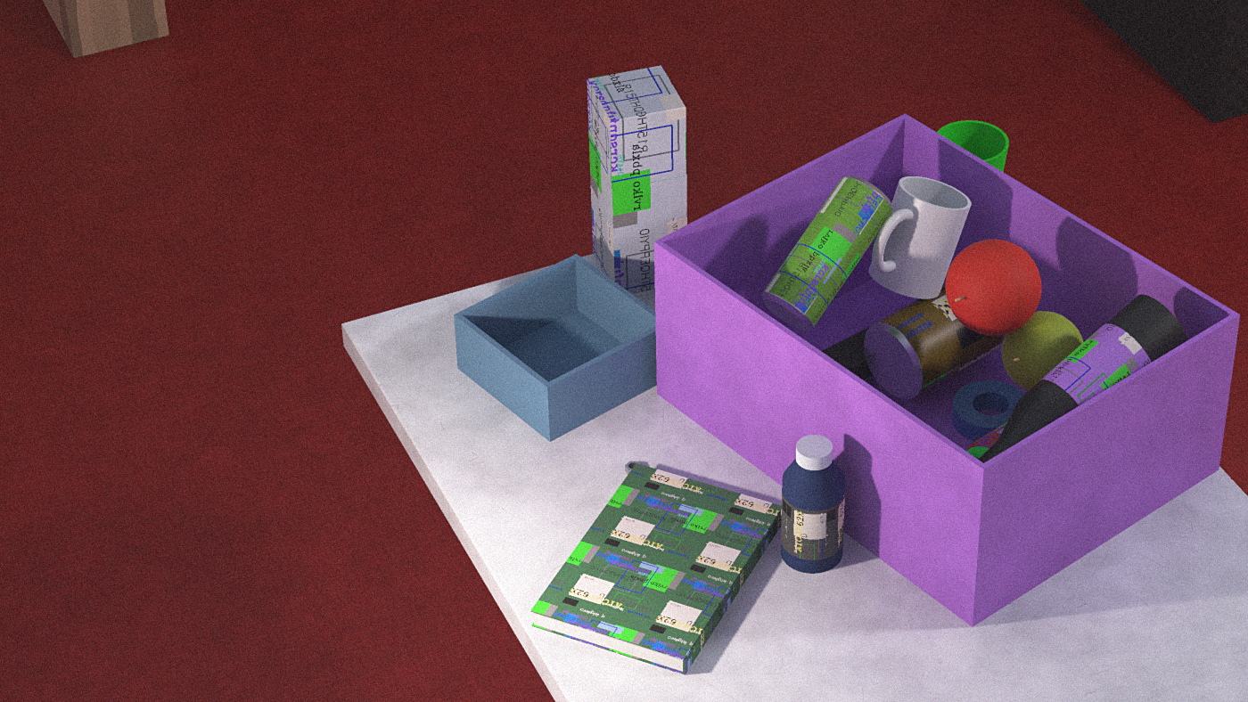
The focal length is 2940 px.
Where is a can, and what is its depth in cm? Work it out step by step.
Position in the image: (827, 252)
Edge pixels: (782, 318), (873, 185)
Size in the image = sqrt((873 - 782)^2 + (318 - 185)^2) = 161 px
True size ≈ 14.0 cm
Depth = focal length * true size / size in the image = 2940 * 14.0 / 161 = 255.7 cm
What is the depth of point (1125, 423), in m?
2.40
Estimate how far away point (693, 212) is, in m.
4.06
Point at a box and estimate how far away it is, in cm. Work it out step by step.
Position in the image: (636, 171)
Edge pixels: (635, 70), (643, 290)
Size in the image = sqrt((643 - 635)^2 + (290 - 70)^2) = 220 px
True size ≈ 21.2 cm
Depth = focal length * true size / size in the image = 2940 * 21.2 / 220 = 283.3 cm
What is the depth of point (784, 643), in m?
2.39
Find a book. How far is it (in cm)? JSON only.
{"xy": [658, 568], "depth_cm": 243.6}
